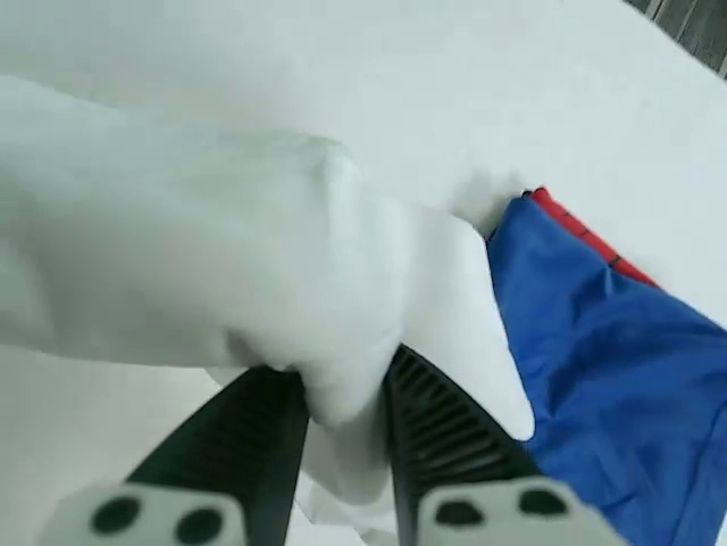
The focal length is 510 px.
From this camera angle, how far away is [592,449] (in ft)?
0.79

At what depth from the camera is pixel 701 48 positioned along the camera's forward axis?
117.2 cm

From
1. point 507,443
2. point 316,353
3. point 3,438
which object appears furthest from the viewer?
point 3,438

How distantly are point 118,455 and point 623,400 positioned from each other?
0.813 ft

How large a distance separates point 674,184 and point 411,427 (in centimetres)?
29.9

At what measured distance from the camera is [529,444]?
9.39 inches

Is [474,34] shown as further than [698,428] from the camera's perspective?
Yes

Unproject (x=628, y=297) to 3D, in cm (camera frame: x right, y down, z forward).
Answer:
(12.8, 1.2, 26.0)

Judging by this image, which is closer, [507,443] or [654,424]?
[507,443]

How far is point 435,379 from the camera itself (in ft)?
0.38

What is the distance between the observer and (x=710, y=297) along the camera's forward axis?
322 mm

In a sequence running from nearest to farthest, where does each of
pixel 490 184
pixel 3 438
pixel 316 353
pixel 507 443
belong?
1. pixel 507 443
2. pixel 316 353
3. pixel 3 438
4. pixel 490 184

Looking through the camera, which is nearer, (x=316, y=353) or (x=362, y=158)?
(x=316, y=353)

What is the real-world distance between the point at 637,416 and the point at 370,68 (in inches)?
9.03

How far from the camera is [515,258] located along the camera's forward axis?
0.822 feet

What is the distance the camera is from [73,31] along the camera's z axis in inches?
10.17

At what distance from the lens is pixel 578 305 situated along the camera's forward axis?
26.2cm

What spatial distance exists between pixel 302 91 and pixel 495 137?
114 mm

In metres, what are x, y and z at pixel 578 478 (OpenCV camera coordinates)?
(0.093, 0.094, 0.236)

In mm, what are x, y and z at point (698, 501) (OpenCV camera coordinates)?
(151, 107, 240)

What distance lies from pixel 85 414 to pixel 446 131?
240mm

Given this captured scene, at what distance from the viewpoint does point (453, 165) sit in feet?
0.96

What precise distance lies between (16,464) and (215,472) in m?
0.22
